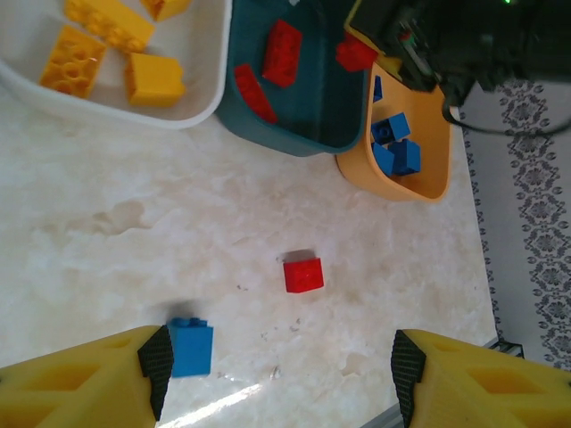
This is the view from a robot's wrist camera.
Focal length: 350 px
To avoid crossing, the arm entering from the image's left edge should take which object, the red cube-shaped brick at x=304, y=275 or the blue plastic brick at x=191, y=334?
The blue plastic brick
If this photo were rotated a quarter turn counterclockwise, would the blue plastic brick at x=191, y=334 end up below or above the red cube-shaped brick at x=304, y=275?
Below
